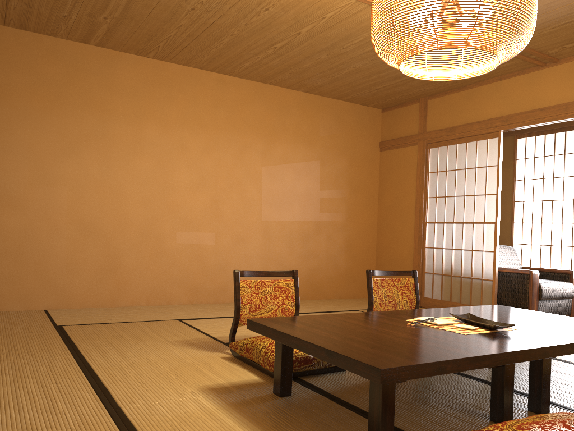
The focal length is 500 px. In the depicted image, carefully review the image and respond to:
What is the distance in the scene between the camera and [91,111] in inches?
186

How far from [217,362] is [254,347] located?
0.29 m

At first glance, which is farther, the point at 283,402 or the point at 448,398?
the point at 448,398

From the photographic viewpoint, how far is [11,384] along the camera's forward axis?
242cm

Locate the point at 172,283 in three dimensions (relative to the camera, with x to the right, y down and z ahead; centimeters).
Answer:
(-119, 60, 516)

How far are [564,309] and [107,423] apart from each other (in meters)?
5.03

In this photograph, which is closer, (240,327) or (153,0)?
(153,0)

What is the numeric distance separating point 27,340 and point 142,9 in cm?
260

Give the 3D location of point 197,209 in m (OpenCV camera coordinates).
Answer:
(-0.96, -0.17, 5.29)

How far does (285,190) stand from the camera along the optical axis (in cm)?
586

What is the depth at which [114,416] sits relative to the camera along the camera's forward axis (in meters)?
2.07

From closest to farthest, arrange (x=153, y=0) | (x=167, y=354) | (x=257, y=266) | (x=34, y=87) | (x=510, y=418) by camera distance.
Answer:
(x=510, y=418)
(x=167, y=354)
(x=153, y=0)
(x=34, y=87)
(x=257, y=266)

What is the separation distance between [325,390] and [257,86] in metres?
3.98

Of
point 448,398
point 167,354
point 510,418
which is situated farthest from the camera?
point 167,354

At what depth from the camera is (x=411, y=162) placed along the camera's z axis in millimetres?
6107

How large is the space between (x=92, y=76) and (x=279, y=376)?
3654 millimetres

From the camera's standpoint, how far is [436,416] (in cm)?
224

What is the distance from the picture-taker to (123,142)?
4.89 metres

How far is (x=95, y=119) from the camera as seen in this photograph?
4.75 meters

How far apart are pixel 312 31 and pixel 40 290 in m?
3.33

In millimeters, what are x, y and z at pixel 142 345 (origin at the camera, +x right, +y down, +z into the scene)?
(-971, 806, 3342)

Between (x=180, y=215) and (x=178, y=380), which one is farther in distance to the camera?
(x=180, y=215)

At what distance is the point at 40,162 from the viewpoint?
451 centimetres
